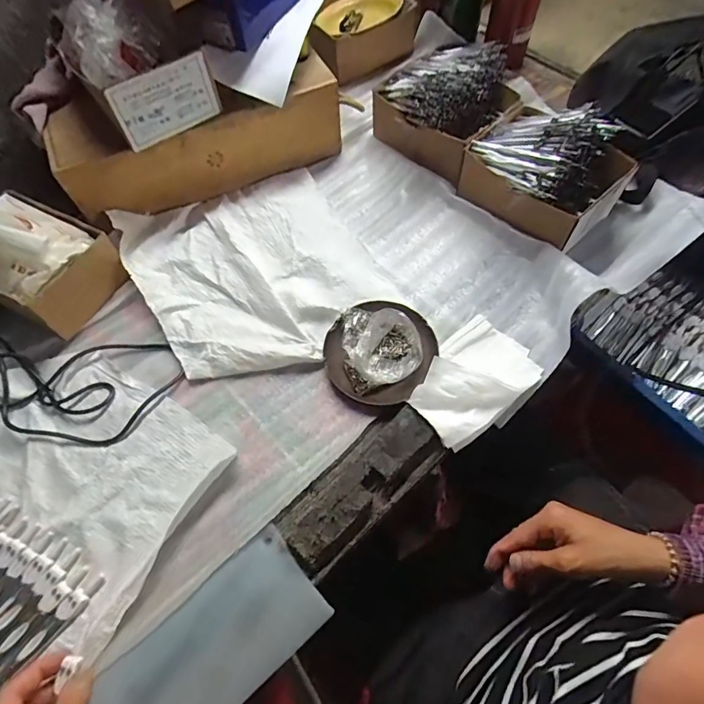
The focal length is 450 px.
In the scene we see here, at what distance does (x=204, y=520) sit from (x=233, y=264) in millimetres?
281

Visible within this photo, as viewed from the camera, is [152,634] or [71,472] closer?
[152,634]

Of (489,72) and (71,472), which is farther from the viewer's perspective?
(489,72)

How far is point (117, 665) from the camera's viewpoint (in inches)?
14.16

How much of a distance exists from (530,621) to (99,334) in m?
0.537

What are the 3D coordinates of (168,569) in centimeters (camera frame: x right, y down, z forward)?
(-15.8, 18.8, 38.9)

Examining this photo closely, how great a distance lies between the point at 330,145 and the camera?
0.602 meters

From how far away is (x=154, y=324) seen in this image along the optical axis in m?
0.501

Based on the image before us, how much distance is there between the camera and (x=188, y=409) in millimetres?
463

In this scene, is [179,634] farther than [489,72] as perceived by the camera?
No

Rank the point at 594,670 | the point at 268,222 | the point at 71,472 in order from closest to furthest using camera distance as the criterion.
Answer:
the point at 594,670, the point at 71,472, the point at 268,222

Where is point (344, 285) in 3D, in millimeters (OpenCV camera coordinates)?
(-9, -76, 519)

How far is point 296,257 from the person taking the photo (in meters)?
0.536

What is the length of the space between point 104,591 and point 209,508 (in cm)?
10.6

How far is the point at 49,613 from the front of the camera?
1.243 ft

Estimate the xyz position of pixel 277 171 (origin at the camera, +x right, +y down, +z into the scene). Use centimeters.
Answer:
(-9.8, -23.9, 59.6)

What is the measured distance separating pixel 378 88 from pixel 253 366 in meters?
0.398

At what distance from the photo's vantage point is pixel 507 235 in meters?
0.538

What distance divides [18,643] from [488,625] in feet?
1.381

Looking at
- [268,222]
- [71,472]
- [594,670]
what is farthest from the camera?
[268,222]

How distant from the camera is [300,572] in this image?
390mm

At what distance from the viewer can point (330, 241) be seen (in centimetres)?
54.3

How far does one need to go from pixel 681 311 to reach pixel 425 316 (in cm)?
40.6
